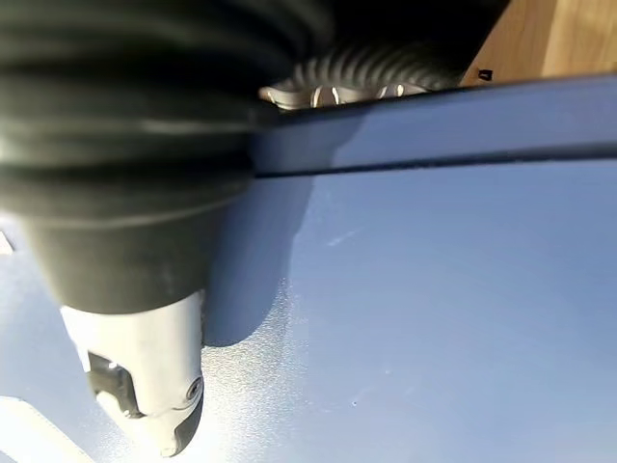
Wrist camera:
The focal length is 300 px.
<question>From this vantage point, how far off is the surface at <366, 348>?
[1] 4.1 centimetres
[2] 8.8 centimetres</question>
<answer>2</answer>
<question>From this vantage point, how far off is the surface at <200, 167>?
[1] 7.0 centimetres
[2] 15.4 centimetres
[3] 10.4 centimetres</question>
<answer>1</answer>
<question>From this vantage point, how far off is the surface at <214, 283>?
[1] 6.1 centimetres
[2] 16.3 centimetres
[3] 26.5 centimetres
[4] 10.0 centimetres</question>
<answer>4</answer>
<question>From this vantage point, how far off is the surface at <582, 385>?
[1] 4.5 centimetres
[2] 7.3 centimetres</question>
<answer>2</answer>
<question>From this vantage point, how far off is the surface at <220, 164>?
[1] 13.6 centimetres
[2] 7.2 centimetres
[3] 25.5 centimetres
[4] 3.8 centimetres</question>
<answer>2</answer>
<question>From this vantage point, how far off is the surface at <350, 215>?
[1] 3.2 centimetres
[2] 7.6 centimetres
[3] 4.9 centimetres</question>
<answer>2</answer>
